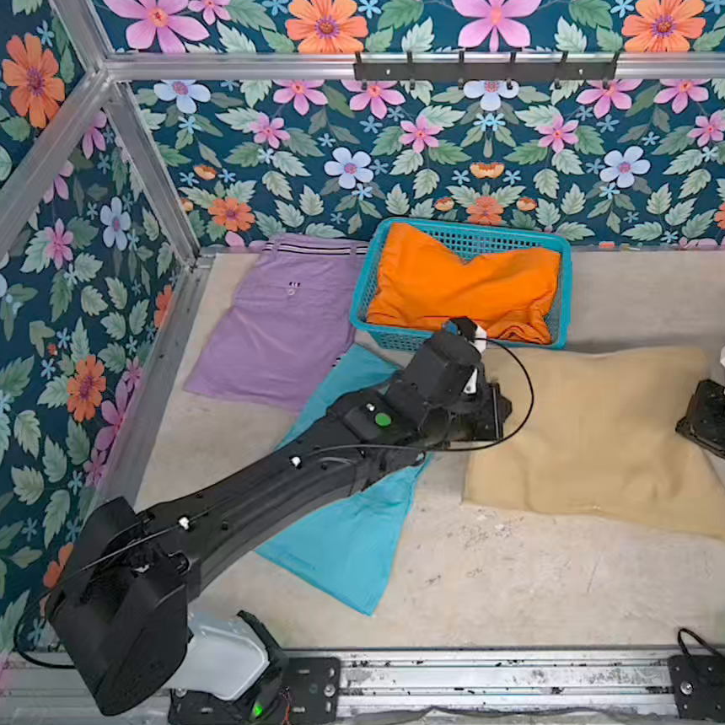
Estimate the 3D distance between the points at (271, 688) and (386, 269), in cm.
63.9
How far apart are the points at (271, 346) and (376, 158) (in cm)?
38.2
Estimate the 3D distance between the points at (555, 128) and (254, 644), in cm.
87.1
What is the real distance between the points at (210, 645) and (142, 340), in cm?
71.2
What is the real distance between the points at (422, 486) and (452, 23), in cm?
69.0
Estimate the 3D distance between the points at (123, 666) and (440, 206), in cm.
91.1
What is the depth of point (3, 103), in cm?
78.1
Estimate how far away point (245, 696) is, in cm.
63.9
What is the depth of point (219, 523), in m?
0.459
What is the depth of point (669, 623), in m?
0.804
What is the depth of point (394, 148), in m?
1.093
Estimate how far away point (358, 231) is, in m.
1.232
